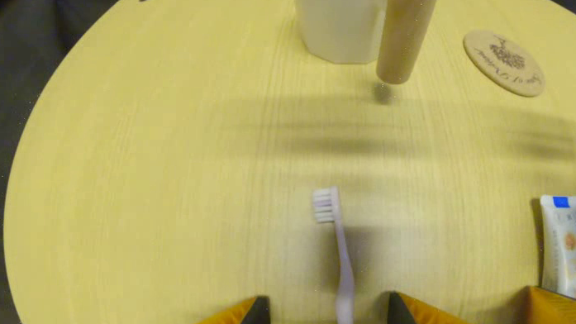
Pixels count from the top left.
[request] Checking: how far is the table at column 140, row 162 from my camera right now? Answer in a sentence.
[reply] The table at column 140, row 162 sits about 7.8 inches away.
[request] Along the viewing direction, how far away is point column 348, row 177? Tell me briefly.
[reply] Depth: 6.4 inches.
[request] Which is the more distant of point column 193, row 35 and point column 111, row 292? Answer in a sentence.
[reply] That's point column 193, row 35.
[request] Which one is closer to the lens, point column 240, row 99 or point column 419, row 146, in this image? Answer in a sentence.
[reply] That's point column 419, row 146.
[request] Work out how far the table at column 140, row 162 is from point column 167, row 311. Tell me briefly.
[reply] Approximately 5.3 inches.
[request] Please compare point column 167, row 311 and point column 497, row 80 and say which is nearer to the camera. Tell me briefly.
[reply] Closer: point column 167, row 311
